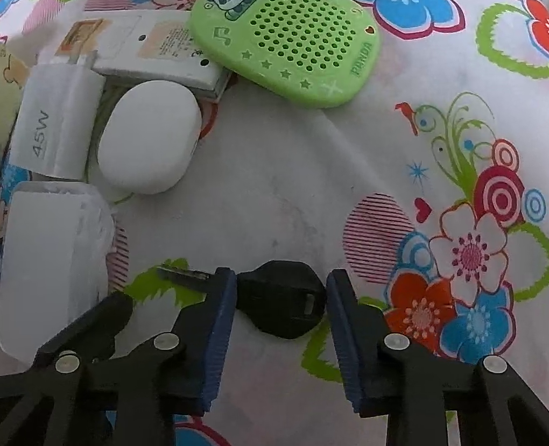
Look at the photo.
- depth from camera for the surface at [217, 344]
No need to be exact.
- That's 89 millimeters.
- Measure how far the black car key near [283, 304] and the surface at [505, 367] are from each other. No need to be exact.
- I get 81 millimeters.
- what is distance of the surface at [291, 143] to the camera
No need to be exact.
- It's 144 millimeters away.
- Checking: how far is the surface at [190, 424] from my camera right now? No need to be exact.
- About 126 millimeters from the camera.
- How far back from the lens is the green panda speaker near [289, 35]? No need to be exact.
- About 133 millimeters from the camera.
